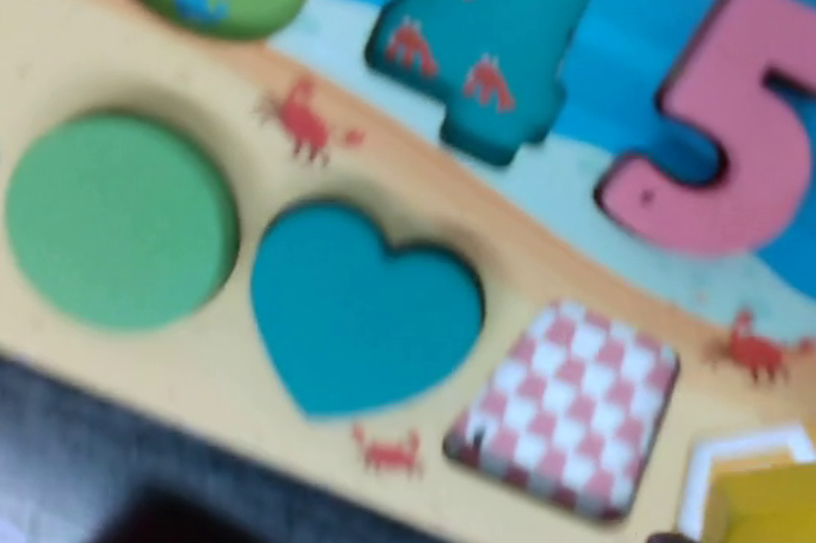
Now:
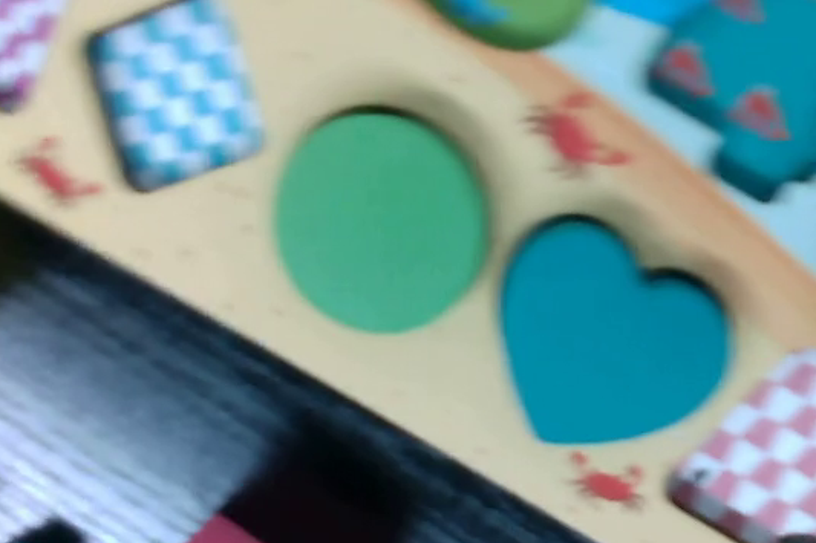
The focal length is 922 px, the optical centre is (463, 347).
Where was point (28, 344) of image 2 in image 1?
out of view
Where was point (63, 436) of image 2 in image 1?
out of view
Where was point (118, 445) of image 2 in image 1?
out of view
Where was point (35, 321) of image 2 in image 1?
out of view
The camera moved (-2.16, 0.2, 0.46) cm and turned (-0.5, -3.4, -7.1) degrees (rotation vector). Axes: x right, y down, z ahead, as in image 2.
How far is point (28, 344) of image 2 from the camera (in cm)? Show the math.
In image 1: out of view, so can't triangulate
Depth ~ 17.8 cm
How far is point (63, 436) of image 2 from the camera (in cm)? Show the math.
In image 1: out of view, so can't triangulate
Depth ~ 18.2 cm
